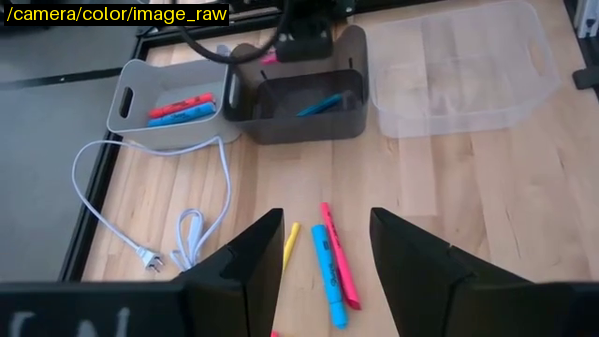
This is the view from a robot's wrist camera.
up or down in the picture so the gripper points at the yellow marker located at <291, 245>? Down
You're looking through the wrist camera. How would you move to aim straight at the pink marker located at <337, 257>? Right: 3 cm, down: 17 cm
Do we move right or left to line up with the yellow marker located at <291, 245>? Left
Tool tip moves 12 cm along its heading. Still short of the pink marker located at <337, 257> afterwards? Yes
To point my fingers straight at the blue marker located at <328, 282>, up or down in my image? Down
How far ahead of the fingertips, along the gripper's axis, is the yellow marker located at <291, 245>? Roughly 24 cm
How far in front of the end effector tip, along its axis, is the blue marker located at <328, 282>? Roughly 20 cm
